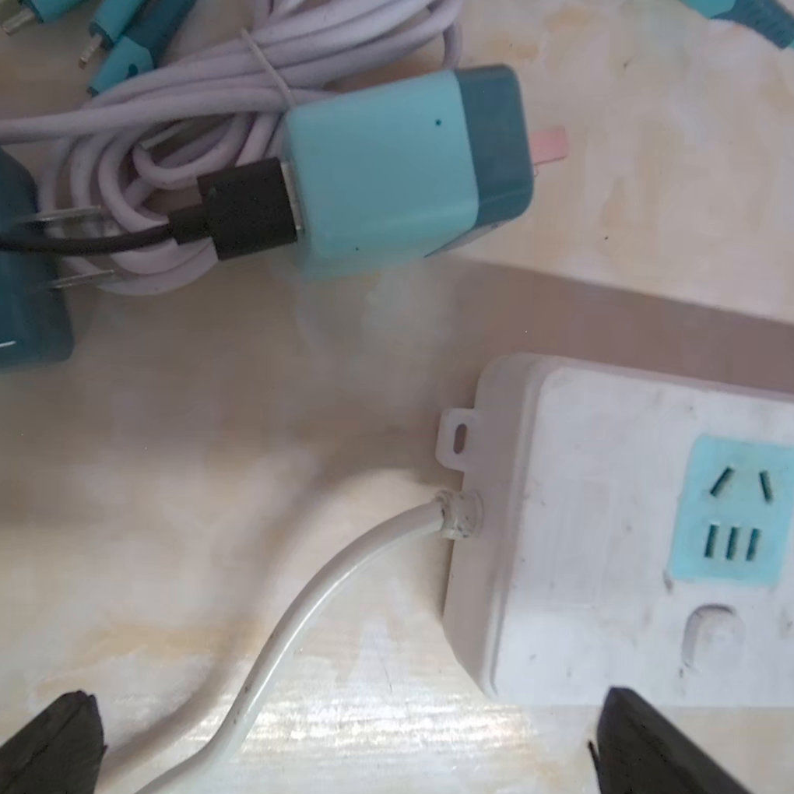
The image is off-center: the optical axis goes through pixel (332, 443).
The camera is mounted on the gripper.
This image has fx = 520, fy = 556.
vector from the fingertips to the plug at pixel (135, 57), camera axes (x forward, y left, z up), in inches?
[0.8, 1.8, 5.0]
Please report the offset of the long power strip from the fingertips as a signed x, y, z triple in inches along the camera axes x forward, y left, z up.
[1.4, -3.8, 0.9]
